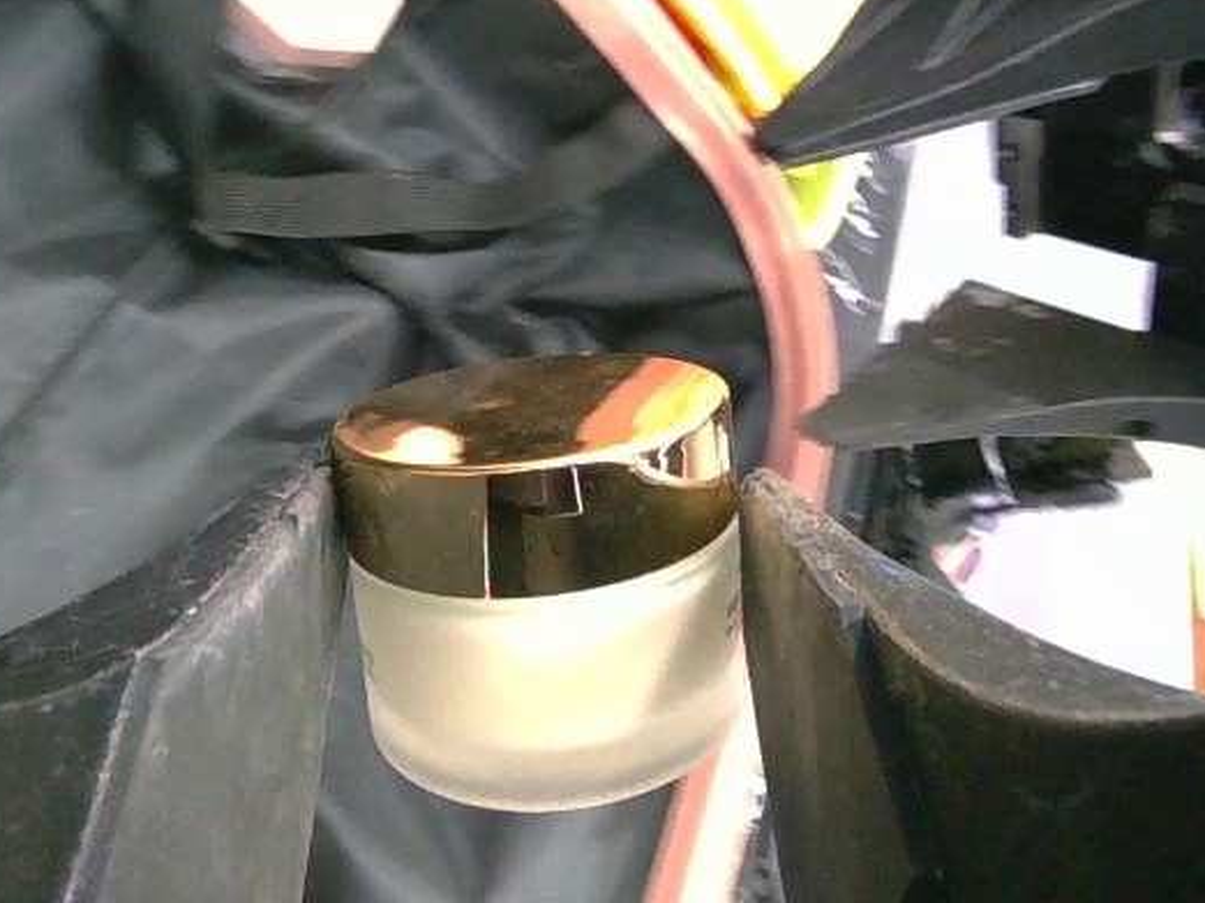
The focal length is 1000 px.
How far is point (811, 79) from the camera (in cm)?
21.5
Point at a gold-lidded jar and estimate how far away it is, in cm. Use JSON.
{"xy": [532, 474], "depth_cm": 11.4}
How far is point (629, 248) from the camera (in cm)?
40.6
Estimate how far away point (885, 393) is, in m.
0.27
